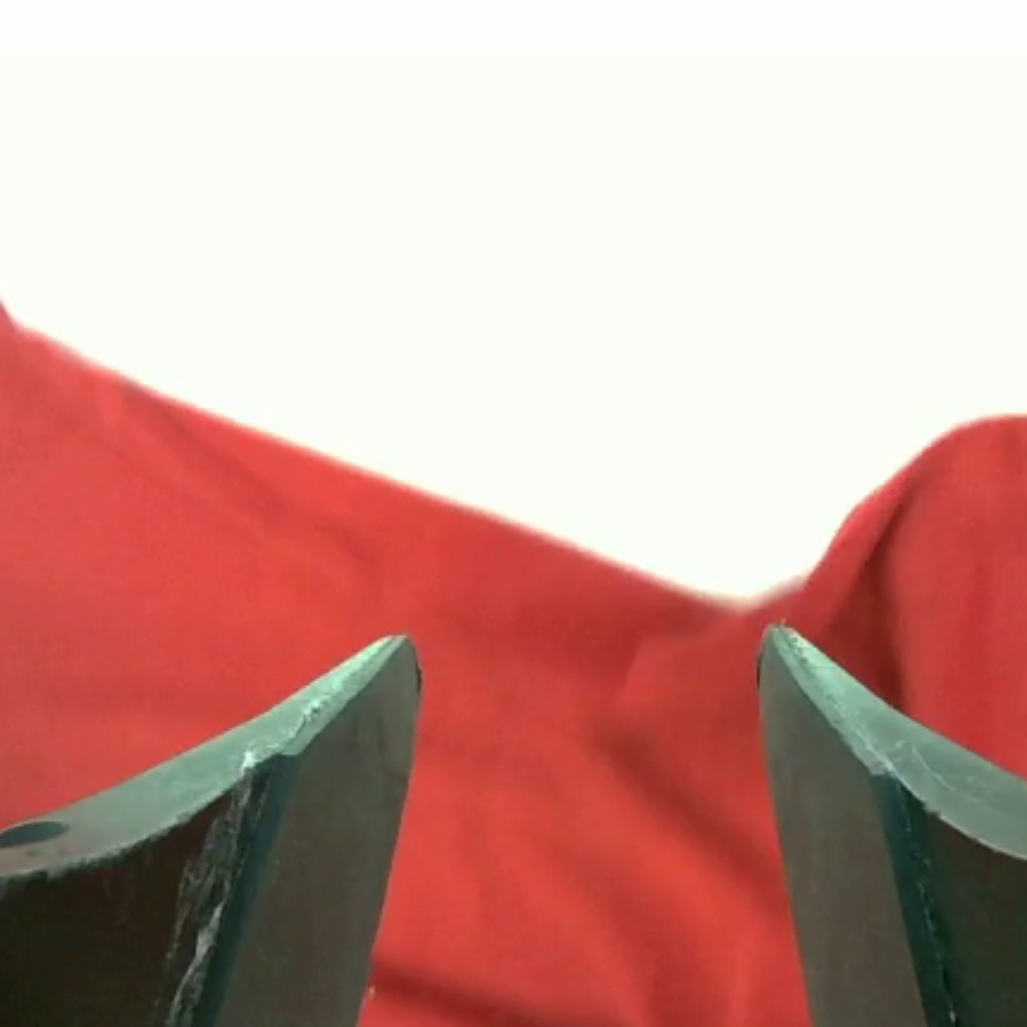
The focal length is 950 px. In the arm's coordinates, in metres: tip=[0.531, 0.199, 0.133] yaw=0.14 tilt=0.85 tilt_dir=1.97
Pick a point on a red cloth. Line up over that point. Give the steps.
Red cloth: pixel (99, 572)
Going straight down, the gripper lands at: (708, 582)
Error right in the image ≈ -0.194 m
Error up in the image ≈ 0.000 m
Image right, in the arm's axes = (cos(yaw), sin(yaw)) = (cos(0.14), sin(0.14)) = (0.990, 0.140)
Image up, in the arm's axes = (-sin(yaw), cos(yaw)) = (-0.140, 0.990)
Move = error right · image right + error up · image up = -0.194 · (0.990, 0.140) + 0.000 · (-0.140, 0.990) = (-0.192, -0.027) m
New position = tip + move = (0.531, 0.199) + (-0.192, -0.027) = (0.339, 0.172) m
Length of the move = √((-0.192)² + (-0.027)²) = 0.194 m
Lined up to begin with (within 0.02 m)? 0.194 ≥ 0.02, so no
